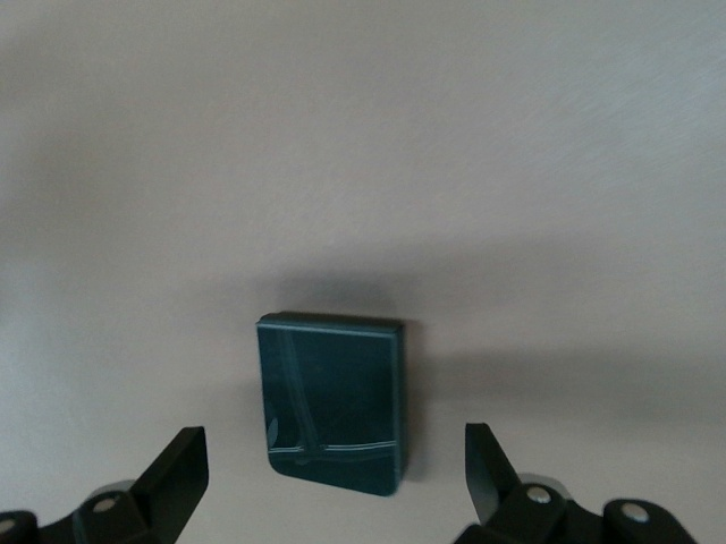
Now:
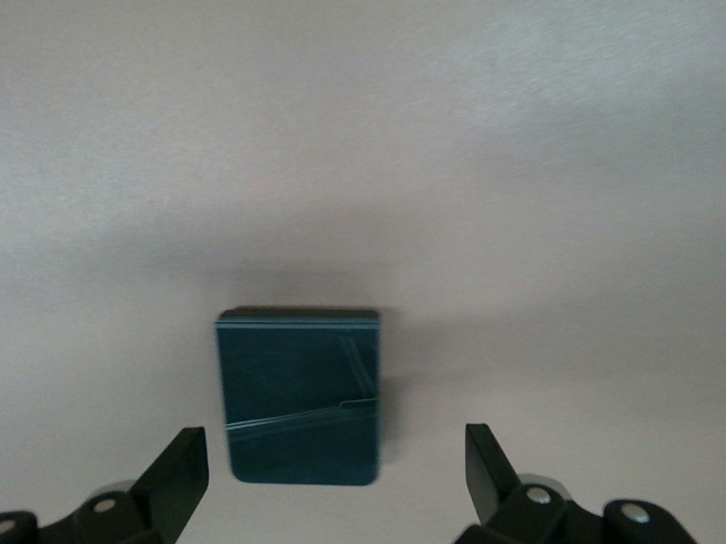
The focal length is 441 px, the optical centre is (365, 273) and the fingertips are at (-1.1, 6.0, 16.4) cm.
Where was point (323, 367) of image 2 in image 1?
[347, 370]
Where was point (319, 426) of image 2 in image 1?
[343, 428]
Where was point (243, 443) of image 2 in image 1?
[278, 437]
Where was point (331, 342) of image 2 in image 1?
[357, 348]
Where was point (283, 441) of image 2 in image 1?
[311, 439]
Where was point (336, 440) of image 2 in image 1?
[359, 443]
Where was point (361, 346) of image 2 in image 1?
[380, 353]
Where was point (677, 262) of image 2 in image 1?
out of view
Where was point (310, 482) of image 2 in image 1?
[335, 483]
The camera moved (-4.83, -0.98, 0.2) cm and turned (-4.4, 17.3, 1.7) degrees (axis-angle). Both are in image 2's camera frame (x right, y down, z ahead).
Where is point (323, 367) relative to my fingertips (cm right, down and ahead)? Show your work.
Same point in image 1: (347, 370)
Lens distortion: small
Corrected for the turn = (347, 370) rotated by (4.4, -17.3, -1.7) degrees = (212, 342)
Disparity in x = 212 − 323 = -111 px
Pixels from centre = 212 − 365 = -153 px
Depth = (focal length × move right − pixels from centre × move ahead) / disparity = (441 × (-4.83) − (-153) × 0.2) / (-111) = (-2130.03 − (-30.6)) / (-111) = -2099.43 / (-111) = 18.9 cm
Right of the camera = (x − centre x) × depth / focal length = (323 − 365) × 18.9 / 441 = -1.8 cm
Down from the camera = (y − centre y) × depth / focal length = (367 − 273) × 18.9 / 441 = 4.0 cm
From the fingertips = (right, down, depth) − fingertips = (-1.8, 4.0, 18.9) − (-1.1, 6.0, 16.4) = (-0.7, -2.0, 2.5) cm
Would the fingertips close on that exact spot? no
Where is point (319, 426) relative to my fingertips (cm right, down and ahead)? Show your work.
Same point in image 1: (343, 428)
Lens distortion: small
Corrected for the turn = (343, 428) rotated by (4.4, -17.3, -1.7) degrees = (210, 401)
Disparity in x = 210 − 319 = -109 px
Pixels from centre = 210 − 365 = -155 px
Depth = (focal length × move right − pixels from centre × move ahead) / disparity = (441 × (-4.83) − (-155) × 0.2) / (-109) = (-2130.03 − (-31)) / (-109) = -2099.03 / (-109) = 19.3 cm
Right of the camera = (x − centre x) × depth / focal length = (319 − 365) × 19.3 / 441 = -2.0 cm
Down from the camera = (y − centre y) × depth / focal length = (426 − 273) × 19.3 / 441 = 6.7 cm
From the fingertips = (right, down, depth) − fingertips = (-2.0, 6.7, 19.3) − (-1.1, 6.0, 16.4) = (-0.9, 0.7, 2.9) cm
Would the fingertips close on that exact spot? no
